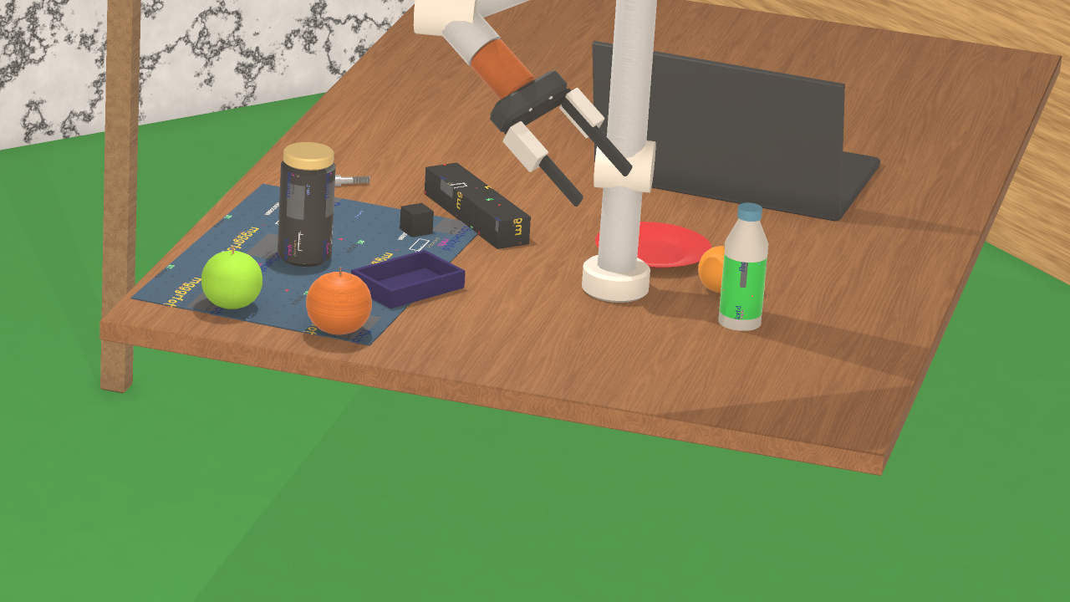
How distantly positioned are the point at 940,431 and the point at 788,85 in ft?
5.90

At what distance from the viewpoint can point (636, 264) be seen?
4717 millimetres

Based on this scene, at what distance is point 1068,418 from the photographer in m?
6.64

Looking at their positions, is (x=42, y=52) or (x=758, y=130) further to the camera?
(x=42, y=52)

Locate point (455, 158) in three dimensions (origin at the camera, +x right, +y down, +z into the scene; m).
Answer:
(-0.110, -0.197, 5.118)

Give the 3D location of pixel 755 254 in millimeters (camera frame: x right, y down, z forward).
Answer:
(273, -58, 4596)

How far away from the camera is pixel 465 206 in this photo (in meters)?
4.89

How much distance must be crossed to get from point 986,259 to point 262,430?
1.67 metres

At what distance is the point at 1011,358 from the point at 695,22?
1.43m

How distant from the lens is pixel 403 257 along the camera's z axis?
471.9cm

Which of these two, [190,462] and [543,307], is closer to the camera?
[543,307]

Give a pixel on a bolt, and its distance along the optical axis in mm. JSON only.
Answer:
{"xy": [350, 180], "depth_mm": 4993}

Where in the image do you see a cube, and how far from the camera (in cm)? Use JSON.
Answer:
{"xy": [416, 220], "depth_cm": 483.7}

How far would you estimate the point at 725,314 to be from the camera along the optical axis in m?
4.64

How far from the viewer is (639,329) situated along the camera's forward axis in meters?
4.62

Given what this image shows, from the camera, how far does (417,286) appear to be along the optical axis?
464.4 cm

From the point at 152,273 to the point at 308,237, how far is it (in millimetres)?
203

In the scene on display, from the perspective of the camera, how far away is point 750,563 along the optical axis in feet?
19.83

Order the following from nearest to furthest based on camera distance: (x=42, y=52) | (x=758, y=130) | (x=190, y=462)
(x=758, y=130) → (x=190, y=462) → (x=42, y=52)
